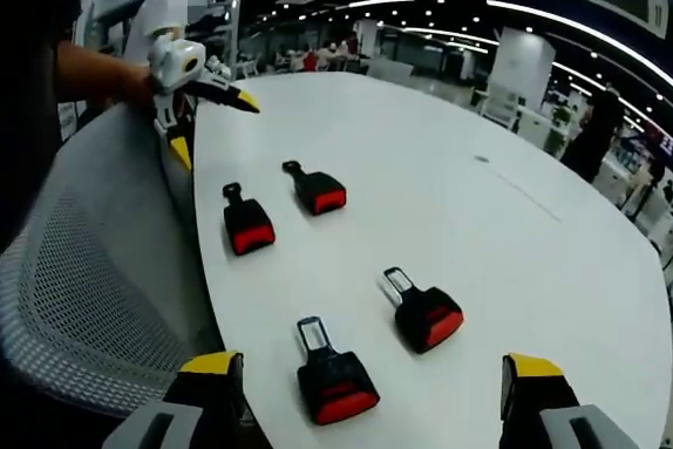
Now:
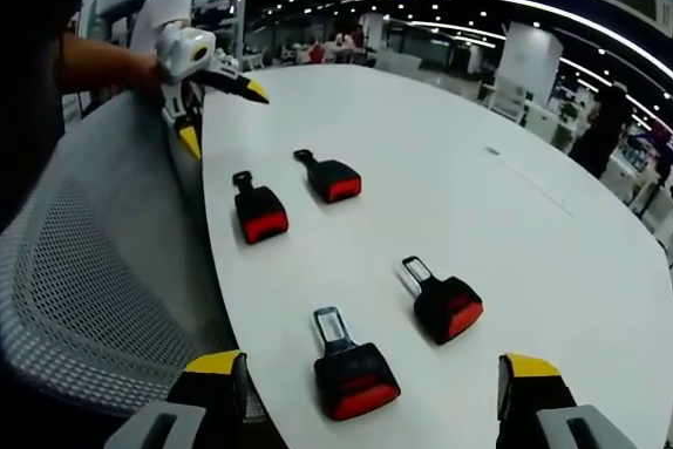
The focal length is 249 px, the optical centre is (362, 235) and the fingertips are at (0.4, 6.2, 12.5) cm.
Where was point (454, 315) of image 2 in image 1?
[433, 326]
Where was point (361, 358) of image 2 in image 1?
[342, 366]
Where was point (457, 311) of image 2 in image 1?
[436, 321]
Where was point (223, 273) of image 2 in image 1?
[213, 285]
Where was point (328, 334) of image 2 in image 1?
[311, 343]
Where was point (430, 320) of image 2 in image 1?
[411, 330]
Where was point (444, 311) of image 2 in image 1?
[424, 321]
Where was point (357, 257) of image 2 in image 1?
[340, 268]
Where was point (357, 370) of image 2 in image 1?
[338, 377]
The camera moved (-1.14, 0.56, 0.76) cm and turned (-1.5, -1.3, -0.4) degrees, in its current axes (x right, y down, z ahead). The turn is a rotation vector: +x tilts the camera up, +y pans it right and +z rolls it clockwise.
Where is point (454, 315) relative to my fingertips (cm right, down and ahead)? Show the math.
In image 1: (433, 326)
Lens distortion: too large to triangulate
Depth by eye ≈ 18.5 cm
Right of the camera ≈ 7.4 cm
Down from the camera ≈ 6.5 cm
From the fingertips = (right, down, depth) − fingertips = (7.4, 6.5, 18.5) − (0.4, 6.2, 12.5) = (7.0, 0.3, 6.0) cm
Is that point where the fingertips would close? no
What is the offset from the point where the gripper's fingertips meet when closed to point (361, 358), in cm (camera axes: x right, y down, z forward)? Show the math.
In image 1: (342, 366)
Lens distortion: too large to triangulate
Depth by eye ≈ 16.2 cm
Right of the camera ≈ -0.1 cm
Down from the camera ≈ 8.7 cm
From the fingertips = (right, down, depth) − fingertips = (-0.1, 8.7, 16.2) − (0.4, 6.2, 12.5) = (-0.5, 2.5, 3.7) cm
Is that point where the fingertips would close? no
